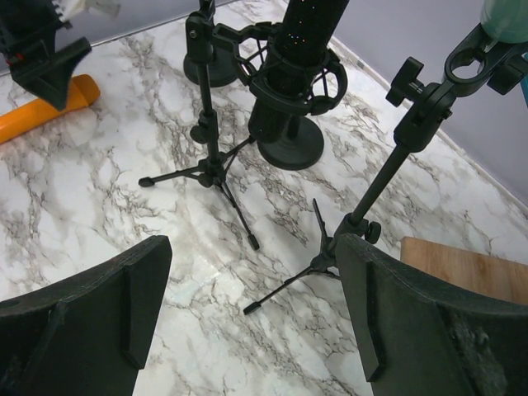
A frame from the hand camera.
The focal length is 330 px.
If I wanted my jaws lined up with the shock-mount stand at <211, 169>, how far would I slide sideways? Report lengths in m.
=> 0.064 to the left
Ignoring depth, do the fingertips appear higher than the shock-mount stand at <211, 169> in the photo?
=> no
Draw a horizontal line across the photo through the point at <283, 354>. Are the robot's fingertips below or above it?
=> above
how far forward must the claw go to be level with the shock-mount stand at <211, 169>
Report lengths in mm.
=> 227
